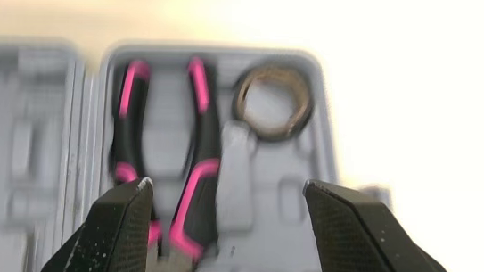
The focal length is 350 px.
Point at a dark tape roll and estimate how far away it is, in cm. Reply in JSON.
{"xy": [285, 76], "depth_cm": 19.2}
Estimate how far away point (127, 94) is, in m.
0.177
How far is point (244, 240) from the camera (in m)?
0.171
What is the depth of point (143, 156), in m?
0.179
